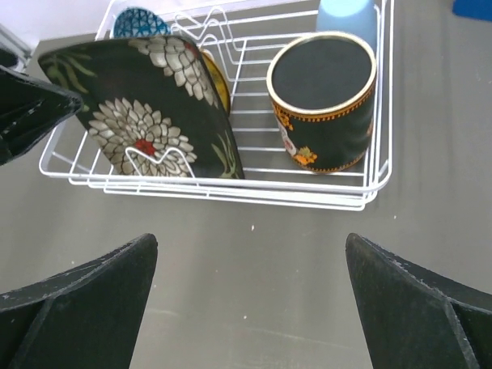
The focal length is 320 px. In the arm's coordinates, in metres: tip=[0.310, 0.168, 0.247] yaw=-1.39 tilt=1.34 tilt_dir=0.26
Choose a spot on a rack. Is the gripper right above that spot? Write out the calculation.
Rack: pixel (252, 113)
Going straight down, the gripper lands at: (313, 303)
Error right in the picture ≈ -0.067 m
Error up in the picture ≈ 0.263 m
Picture right, in the arm's axes = (cos(yaw), sin(yaw)) = (cos(-1.39), sin(-1.39)) = (0.180, -0.984)
Picture up, in the arm's axes = (-sin(yaw), cos(yaw)) = (0.984, 0.180)
Move = error right * picture right + error up * picture up = -0.067 * (0.180, -0.984) + 0.263 * (0.984, 0.180) = (0.247, 0.113) m
New position = tip + move = (0.310, 0.168) + (0.247, 0.113) = (0.557, 0.281) m
Length of the move = sqrt(0.247^2 + 0.113^2) = 0.272 m
Lined up (within 0.02 m)? 0.272 >= 0.02, so no
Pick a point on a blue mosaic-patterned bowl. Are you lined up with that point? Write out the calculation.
Blue mosaic-patterned bowl: pixel (135, 22)
Going straight down, the gripper lands at: (313, 303)
Error right in the picture ≈ -0.208 m
Error up in the picture ≈ 0.369 m
Picture right, in the arm's axes = (cos(yaw), sin(yaw)) = (cos(-1.39), sin(-1.39)) = (0.180, -0.984)
Picture up, in the arm's axes = (-sin(yaw), cos(yaw)) = (0.984, 0.180)
Move = error right * picture right + error up * picture up = -0.208 * (0.180, -0.984) + 0.369 * (0.984, 0.180) = (0.326, 0.271) m
New position = tip + move = (0.310, 0.168) + (0.326, 0.271) = (0.636, 0.439) m
Length of the move = sqrt(0.326^2 + 0.271^2) = 0.424 m
Lined up (within 0.02 m)? 0.424 >= 0.02, so no
